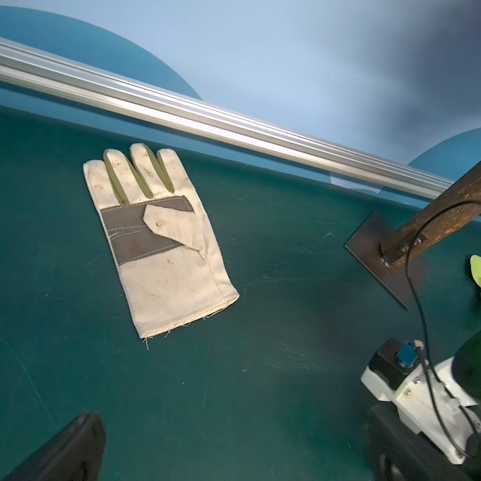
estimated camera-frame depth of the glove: 31.7 centimetres
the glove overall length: 22.1 centimetres
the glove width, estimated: 12.7 centimetres
